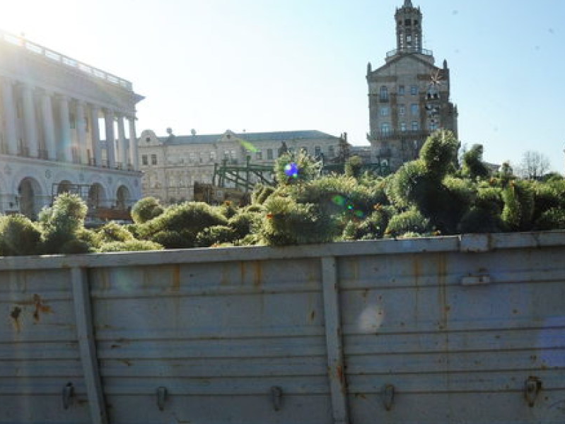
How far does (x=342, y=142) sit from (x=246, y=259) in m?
20.0

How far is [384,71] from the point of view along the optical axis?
228 ft

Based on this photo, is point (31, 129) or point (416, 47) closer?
point (31, 129)

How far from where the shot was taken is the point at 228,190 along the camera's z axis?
17.6m

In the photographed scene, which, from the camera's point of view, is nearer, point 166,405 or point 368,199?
point 166,405

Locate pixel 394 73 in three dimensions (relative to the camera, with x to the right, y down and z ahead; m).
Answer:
(15.14, -18.55, 69.22)

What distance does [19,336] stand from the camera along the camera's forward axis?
3712 mm

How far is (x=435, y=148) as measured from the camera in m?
4.25

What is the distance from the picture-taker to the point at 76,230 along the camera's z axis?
4253 millimetres

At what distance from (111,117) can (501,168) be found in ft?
206

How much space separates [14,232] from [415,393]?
3.15 m

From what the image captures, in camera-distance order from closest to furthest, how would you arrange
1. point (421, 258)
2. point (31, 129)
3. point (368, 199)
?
point (421, 258) < point (368, 199) < point (31, 129)

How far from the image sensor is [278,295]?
3.22 m

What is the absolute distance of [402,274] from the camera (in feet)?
9.90

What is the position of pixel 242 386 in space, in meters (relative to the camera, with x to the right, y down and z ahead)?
(-0.24, 1.10, 3.27)

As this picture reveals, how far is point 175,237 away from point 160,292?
59.4 inches

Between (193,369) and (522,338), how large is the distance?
2.03 metres

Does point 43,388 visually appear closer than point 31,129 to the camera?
Yes

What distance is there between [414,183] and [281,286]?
1.75 m

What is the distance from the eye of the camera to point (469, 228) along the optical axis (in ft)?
12.7

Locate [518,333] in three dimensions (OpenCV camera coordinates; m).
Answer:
(1.36, 0.70, 2.82)

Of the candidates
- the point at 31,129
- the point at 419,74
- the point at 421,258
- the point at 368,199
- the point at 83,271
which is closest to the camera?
the point at 421,258

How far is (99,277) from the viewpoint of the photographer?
3575mm
